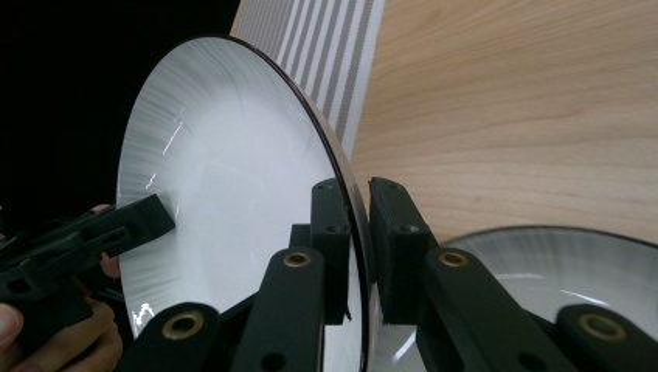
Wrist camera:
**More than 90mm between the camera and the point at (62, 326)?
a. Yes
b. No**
a.

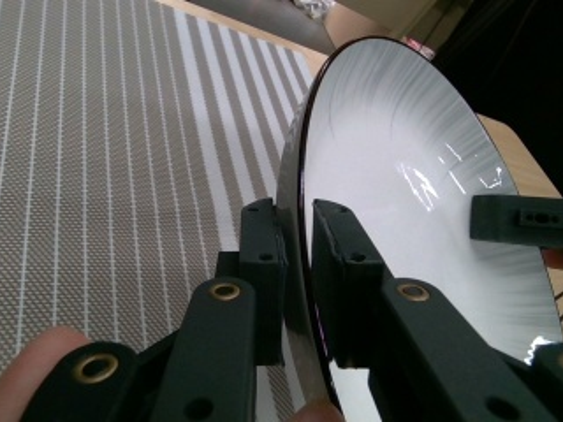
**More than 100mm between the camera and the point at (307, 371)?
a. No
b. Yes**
a.

